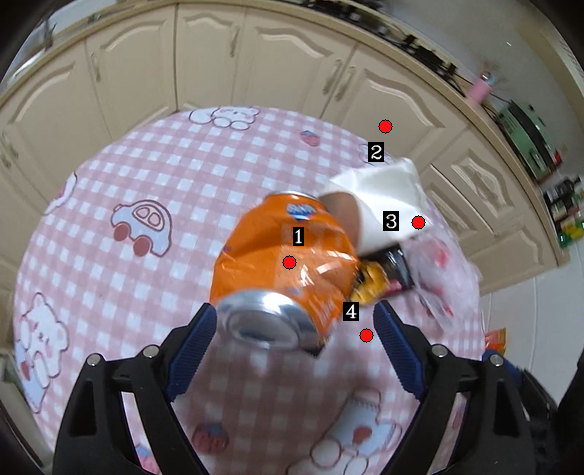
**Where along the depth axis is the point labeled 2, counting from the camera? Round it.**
62 cm

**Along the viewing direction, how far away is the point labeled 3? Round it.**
16 cm

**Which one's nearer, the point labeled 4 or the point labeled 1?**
The point labeled 1

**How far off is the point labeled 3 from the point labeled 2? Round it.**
62 cm

